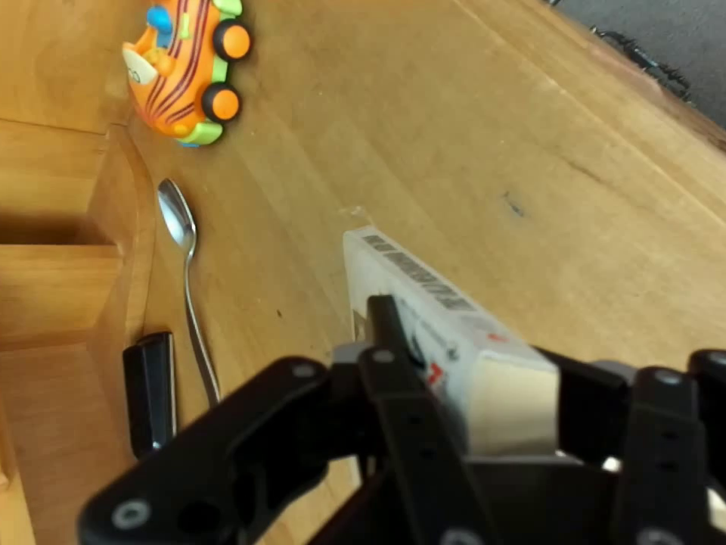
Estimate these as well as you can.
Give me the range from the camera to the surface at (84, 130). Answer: approx. 532 millimeters
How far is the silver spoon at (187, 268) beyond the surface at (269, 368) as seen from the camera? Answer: approx. 333 millimeters
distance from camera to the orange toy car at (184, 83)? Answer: approx. 383 millimeters
